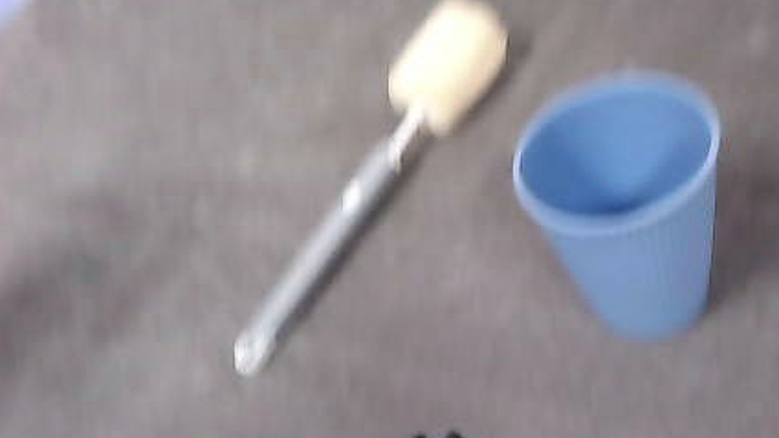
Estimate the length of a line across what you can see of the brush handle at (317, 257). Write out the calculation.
Actual size ≈ 19.3 cm
Opposite edges: (236, 371), (420, 115)
Size in pixels = √((420 − 236)² + (371 − 115)²) = 315 px
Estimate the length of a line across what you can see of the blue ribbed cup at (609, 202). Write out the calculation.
Actual size ≈ 7.8 cm
Opposite edges: (517, 196), (714, 210)
Size in pixels = √((714 − 517)² + (210 − 196)²) = 197 px
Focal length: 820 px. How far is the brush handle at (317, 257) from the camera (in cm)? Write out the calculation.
Depth = focal length × actual size / size in pixels = 820 × 19.3 / 315 = 50.2 cm
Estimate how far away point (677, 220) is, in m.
0.31
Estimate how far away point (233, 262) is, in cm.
53.3
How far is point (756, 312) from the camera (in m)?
0.39
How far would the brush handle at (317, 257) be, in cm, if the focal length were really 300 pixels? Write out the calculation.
Depth = focal length × actual size / size in pixels = 300 × 19.3 / 315 = 18.4 cm
